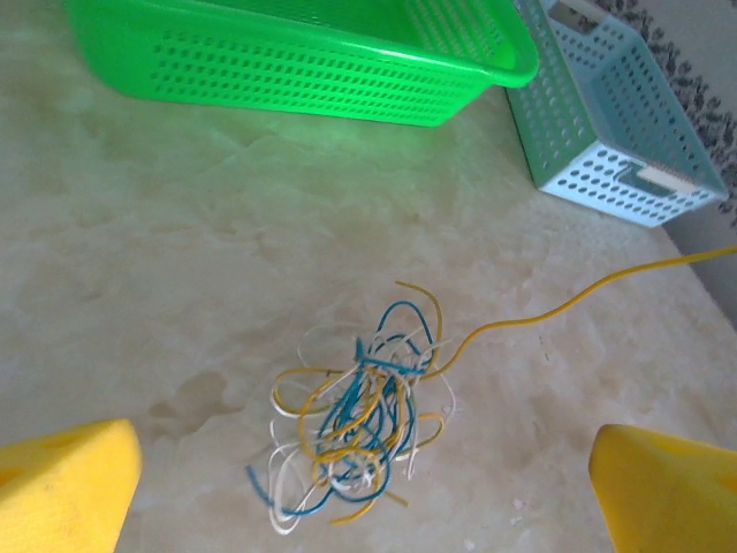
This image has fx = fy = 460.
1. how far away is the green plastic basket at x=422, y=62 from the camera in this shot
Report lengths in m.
0.298 metres
